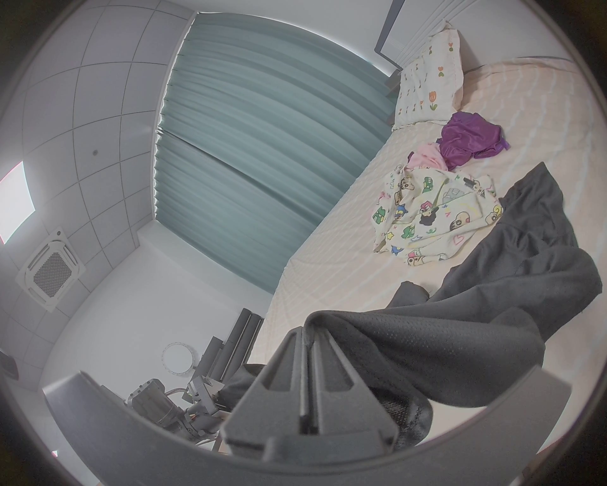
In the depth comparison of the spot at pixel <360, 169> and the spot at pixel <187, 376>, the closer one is the spot at pixel <360, 169>.
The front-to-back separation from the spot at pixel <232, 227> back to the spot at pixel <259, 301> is 1.8 ft.
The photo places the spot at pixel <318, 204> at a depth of 5.8 ft.
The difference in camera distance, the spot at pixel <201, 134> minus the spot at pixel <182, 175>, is -1.2 ft.
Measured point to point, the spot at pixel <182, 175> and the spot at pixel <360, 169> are 7.5 ft apart.
